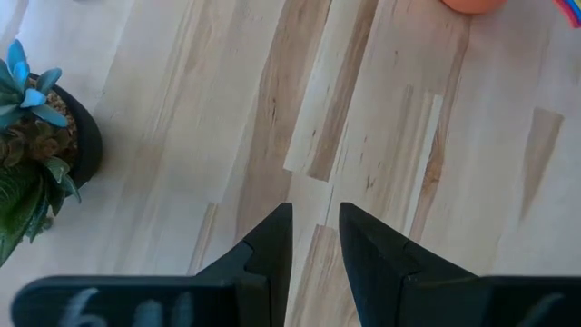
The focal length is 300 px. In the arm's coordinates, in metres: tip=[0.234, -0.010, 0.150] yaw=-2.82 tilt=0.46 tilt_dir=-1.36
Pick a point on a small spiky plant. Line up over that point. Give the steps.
Small spiky plant: at (37, 183)
Spot straight below the gripper: (294, 206)
Error right in the image ≈ -0.165 m
Error up in the image ≈ 0.017 m
Image right, in the arm's axes = (cos(yaw), sin(yaw)) = (cos(-2.82), sin(-2.82)) = (-0.949, -0.316)
Image up, in the arm's axes = (-sin(yaw), cos(yaw)) = (0.316, -0.949)
Move = error right × image right + error up × image up = -0.165 × (-0.949, -0.316) + 0.017 × (0.316, -0.949) = (0.162, 0.036) m
Target = tip + move = (0.234, -0.010) + (0.162, 0.036) = (0.396, 0.026) m
Length of the move = √(0.162² + 0.036²) = 0.166 m
Lined up before moving (within 0.02 m)? 0.166 ≥ 0.02, so no
